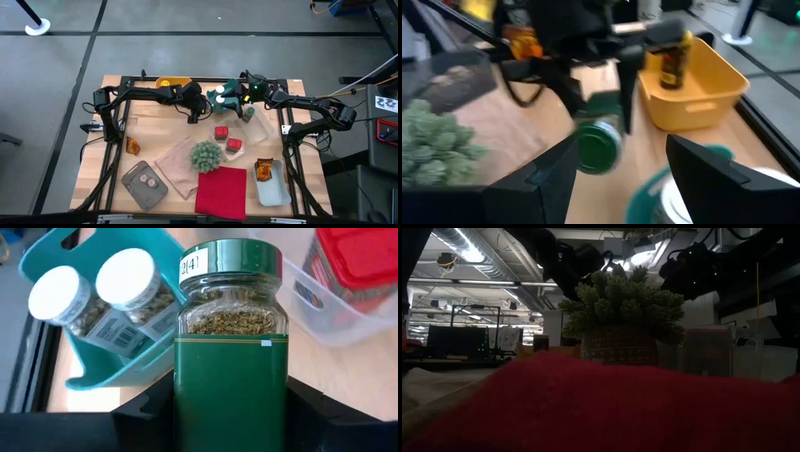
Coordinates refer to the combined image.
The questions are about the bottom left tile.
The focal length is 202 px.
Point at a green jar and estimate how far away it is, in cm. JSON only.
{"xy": [231, 346], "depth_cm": 6.8}
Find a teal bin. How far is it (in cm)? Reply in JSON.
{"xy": [93, 366], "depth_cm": 20.1}
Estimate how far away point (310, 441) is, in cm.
6.8
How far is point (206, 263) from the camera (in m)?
0.071
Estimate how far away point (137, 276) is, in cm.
13.6
